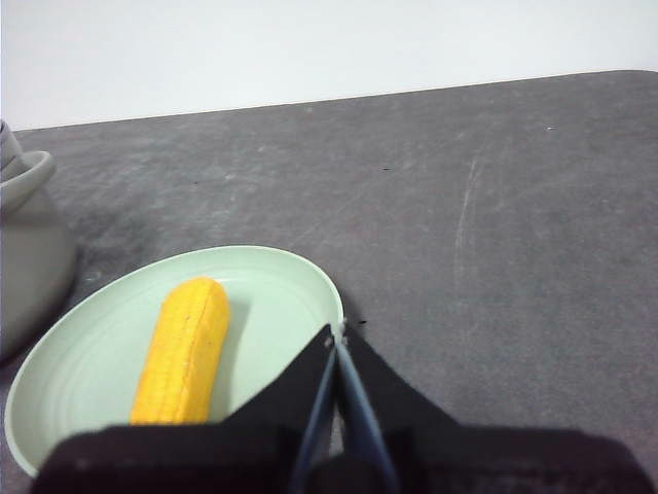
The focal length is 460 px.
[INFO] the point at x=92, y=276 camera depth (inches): 15.9
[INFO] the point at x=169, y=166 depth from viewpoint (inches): 23.7
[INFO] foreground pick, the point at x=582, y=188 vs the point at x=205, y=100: point at x=582, y=188
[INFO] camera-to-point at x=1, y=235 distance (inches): 11.4
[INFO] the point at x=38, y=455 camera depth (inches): 9.3
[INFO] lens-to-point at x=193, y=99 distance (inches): 31.0
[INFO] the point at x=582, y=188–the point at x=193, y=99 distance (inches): 24.6
